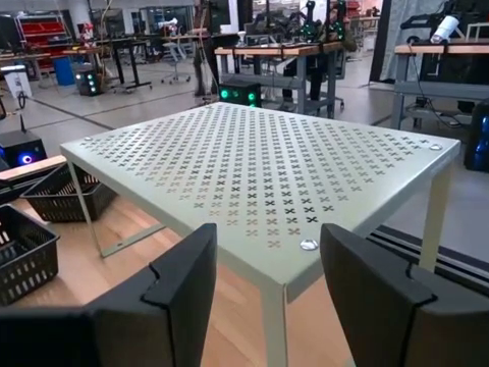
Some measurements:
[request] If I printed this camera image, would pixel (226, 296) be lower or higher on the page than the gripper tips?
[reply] lower
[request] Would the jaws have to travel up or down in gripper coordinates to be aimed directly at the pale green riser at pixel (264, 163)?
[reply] down
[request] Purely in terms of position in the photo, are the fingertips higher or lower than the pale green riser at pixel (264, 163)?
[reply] lower
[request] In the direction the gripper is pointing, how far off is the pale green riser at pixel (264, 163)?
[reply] approx. 16.0 cm
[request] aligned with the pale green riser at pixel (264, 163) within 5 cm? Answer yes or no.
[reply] yes
